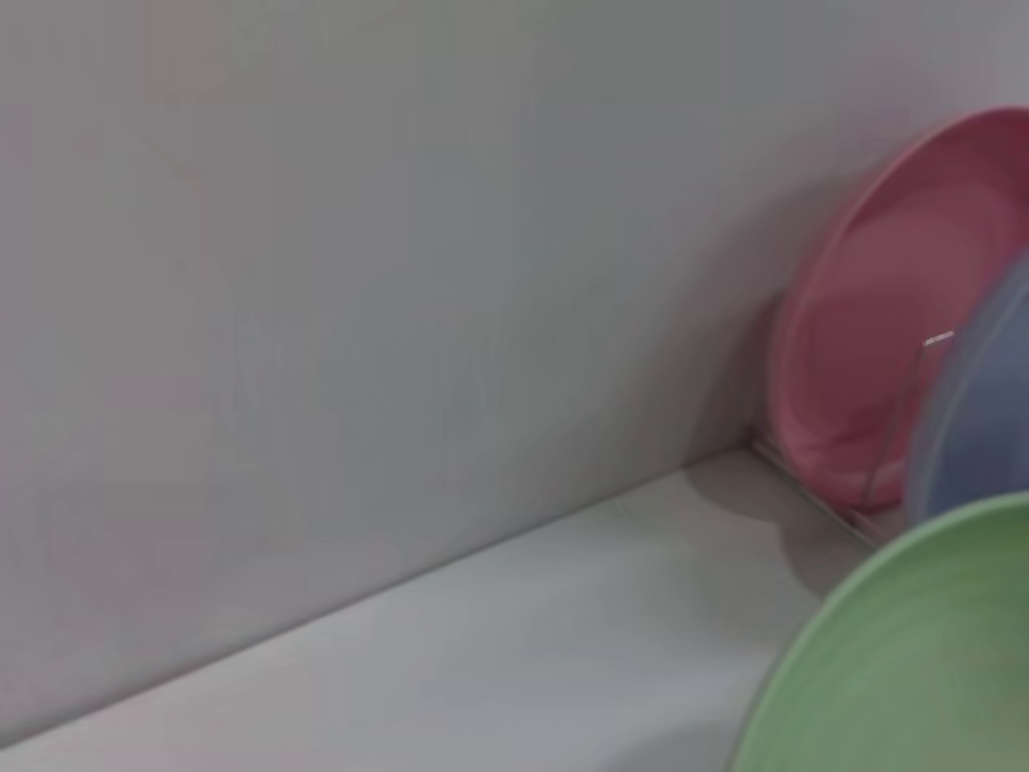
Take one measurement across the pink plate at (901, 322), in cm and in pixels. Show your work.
True size ≈ 18.0 cm
Opposite edges: (801, 481), (987, 111)
Size in pixels = √((987 - 801)² + (481 - 111)²) = 414 px
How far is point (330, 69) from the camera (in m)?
0.31
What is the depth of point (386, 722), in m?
0.41
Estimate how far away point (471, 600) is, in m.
0.46
